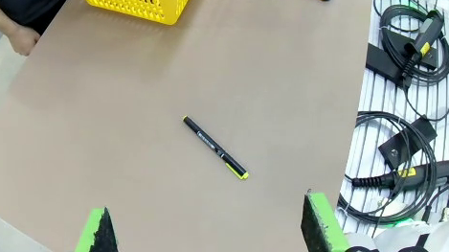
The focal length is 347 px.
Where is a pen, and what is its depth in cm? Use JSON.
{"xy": [215, 146], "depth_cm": 51.3}
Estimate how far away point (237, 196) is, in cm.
48.5
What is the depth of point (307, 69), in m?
0.564
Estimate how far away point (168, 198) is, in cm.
49.2
